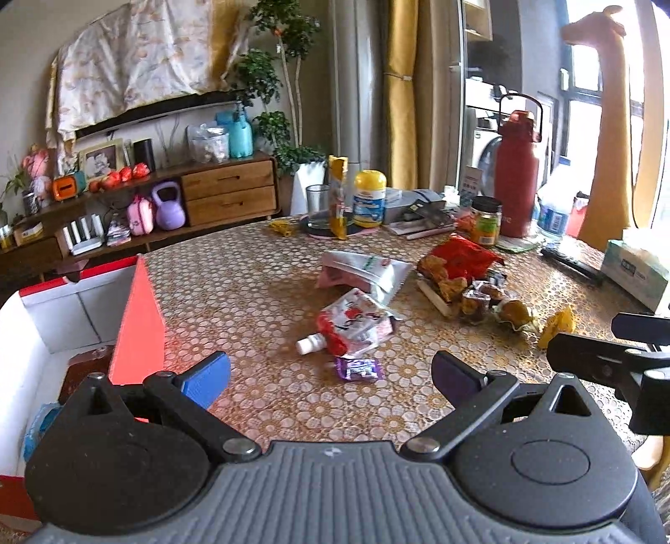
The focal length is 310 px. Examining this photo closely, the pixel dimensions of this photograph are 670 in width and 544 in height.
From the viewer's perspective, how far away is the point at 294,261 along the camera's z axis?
498mm

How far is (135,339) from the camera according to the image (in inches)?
8.72

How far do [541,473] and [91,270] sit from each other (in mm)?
402

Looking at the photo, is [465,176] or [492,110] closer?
[465,176]

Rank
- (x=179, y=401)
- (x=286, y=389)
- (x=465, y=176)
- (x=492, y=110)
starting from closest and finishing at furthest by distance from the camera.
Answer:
(x=179, y=401), (x=286, y=389), (x=465, y=176), (x=492, y=110)

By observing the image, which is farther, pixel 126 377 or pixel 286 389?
pixel 286 389

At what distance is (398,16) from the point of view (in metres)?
1.14

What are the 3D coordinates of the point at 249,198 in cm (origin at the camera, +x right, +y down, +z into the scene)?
(-43.5, -42.8, 158.5)

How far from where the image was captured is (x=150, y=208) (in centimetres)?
144.0

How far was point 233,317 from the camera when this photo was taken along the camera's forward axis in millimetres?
376

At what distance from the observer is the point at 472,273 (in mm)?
380

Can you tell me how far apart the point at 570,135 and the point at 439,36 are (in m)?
1.59

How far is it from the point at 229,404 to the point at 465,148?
67.71 inches

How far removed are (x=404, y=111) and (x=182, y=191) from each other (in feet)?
4.03

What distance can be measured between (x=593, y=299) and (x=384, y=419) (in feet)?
1.31

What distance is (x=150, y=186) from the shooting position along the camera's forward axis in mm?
1435

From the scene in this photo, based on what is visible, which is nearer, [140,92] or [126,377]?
[126,377]

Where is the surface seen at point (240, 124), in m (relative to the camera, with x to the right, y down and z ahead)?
(-0.485, -0.818, 1.466)

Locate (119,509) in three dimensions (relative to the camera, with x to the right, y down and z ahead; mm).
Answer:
(-39, 42, 36)

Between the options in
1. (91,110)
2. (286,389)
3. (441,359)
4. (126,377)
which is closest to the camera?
(441,359)

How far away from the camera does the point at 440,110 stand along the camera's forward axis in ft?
4.55

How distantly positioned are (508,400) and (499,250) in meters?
0.52

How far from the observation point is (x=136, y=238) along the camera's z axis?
144.9 cm
